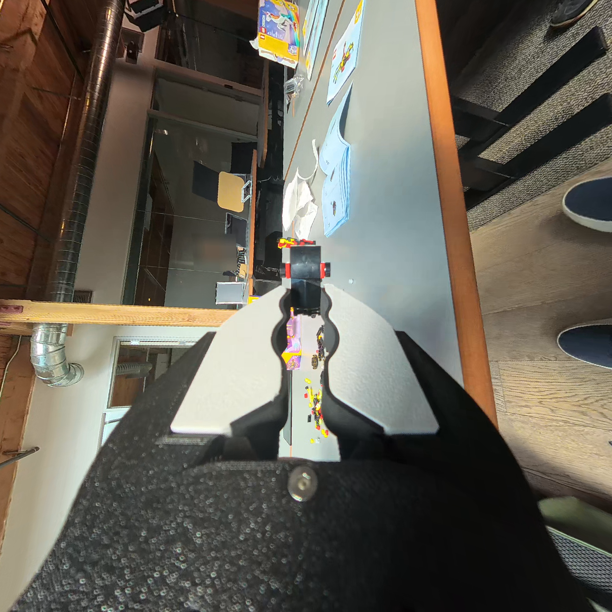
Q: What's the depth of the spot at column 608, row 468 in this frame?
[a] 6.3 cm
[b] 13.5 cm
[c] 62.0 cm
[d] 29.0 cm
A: c
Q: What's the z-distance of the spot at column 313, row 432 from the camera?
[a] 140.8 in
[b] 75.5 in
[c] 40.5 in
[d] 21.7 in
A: d
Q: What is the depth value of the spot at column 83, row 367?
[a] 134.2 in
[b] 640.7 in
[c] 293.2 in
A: a
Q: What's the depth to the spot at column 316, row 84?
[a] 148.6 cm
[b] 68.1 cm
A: b
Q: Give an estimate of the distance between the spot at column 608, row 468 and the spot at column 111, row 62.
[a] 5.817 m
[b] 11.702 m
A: a
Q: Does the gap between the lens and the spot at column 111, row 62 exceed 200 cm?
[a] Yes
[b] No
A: a
